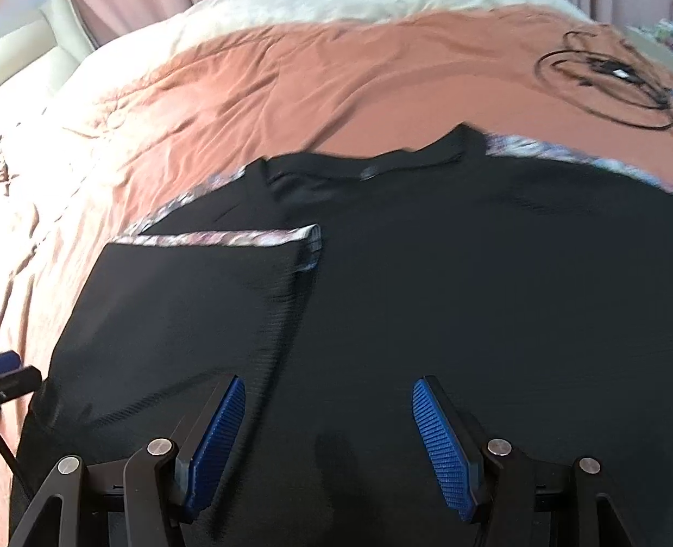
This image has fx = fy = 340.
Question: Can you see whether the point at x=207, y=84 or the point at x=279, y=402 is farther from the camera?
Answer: the point at x=207, y=84

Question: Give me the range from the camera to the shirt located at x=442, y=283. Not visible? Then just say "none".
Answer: 18.0 cm

